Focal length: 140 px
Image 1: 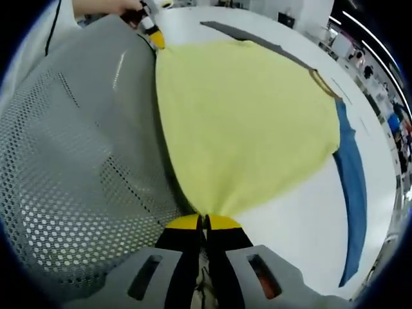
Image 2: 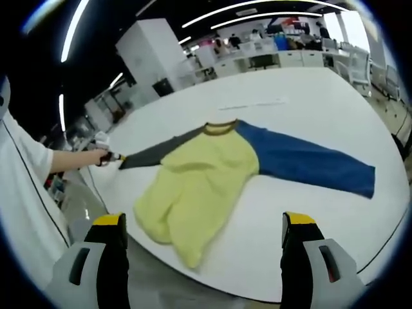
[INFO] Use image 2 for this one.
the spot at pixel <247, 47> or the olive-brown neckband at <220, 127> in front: The olive-brown neckband at <220, 127>.
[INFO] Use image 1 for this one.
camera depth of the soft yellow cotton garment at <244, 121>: 6.4 in.
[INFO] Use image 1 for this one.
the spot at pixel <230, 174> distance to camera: 5.4 in.
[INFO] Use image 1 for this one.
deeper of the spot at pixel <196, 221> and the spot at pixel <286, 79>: The spot at pixel <286, 79>.
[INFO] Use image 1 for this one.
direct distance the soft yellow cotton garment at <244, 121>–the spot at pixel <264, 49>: 11.3 in.
